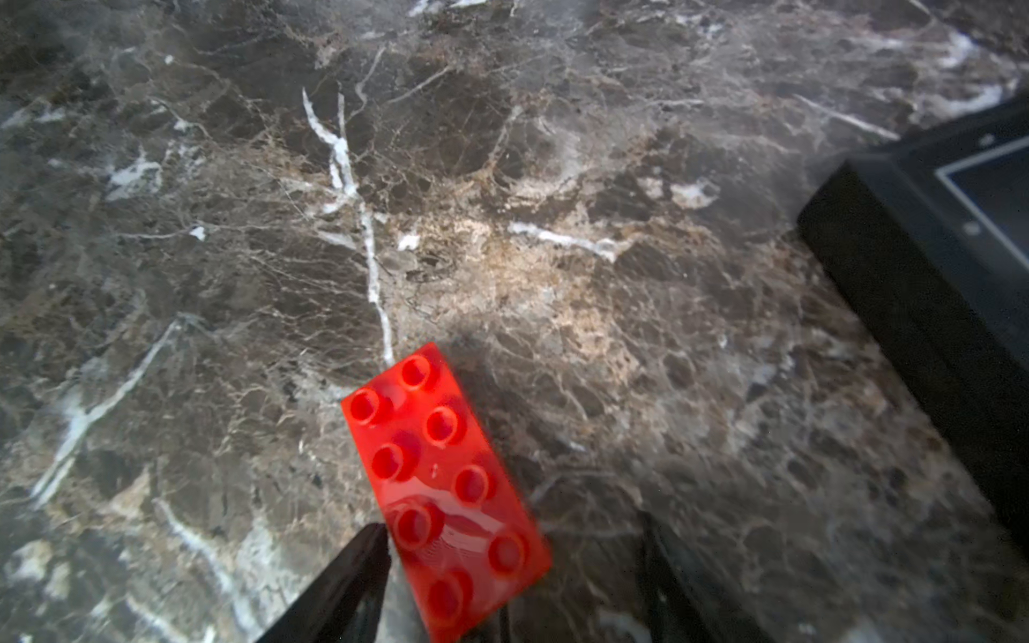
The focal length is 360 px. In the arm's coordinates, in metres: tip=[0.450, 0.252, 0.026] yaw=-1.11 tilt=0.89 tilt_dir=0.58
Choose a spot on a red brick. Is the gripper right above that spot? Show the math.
Red brick: pixel (446, 489)
Spot straight below the gripper: (512, 536)
Offset right in the picture ≈ -0.015 m
Offset up in the picture ≈ 0.010 m
Picture right, in the arm's axes = (cos(yaw), sin(yaw)) = (cos(-1.11), sin(-1.11)) = (0.445, -0.896)
Picture up, in the arm's axes = (-sin(yaw), cos(yaw)) = (0.896, 0.445)
Move = offset right · picture right + offset up · picture up = -0.015 · (0.445, -0.896) + 0.010 · (0.896, 0.445) = (0.002, 0.018) m
Target = tip + move = (0.450, 0.252) + (0.002, 0.018) = (0.452, 0.270) m
Distance to move = √(0.002² + 0.018²) = 0.018 m
Lined up (within 0.02 m)? 0.018 < 0.02, so yes
